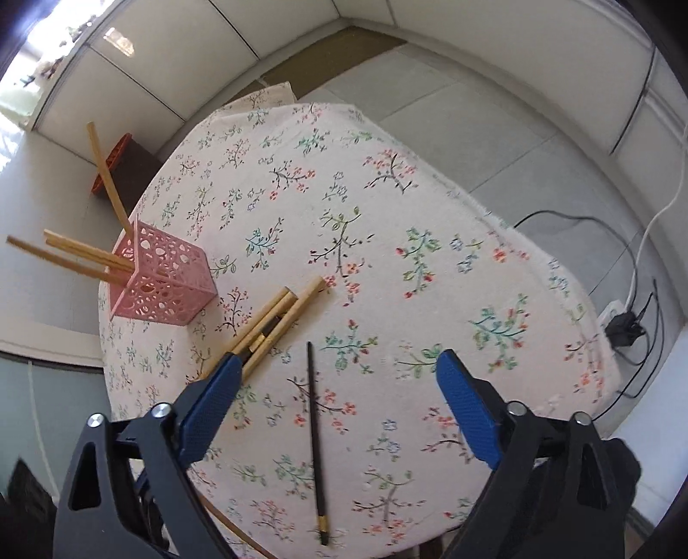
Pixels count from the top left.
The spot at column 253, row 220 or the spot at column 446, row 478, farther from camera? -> The spot at column 253, row 220 is farther.
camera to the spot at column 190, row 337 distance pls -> Somewhere near 10.4 inches.
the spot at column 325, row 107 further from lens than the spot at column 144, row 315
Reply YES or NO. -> YES
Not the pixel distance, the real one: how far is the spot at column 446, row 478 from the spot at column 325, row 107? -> Roughly 15.7 inches.
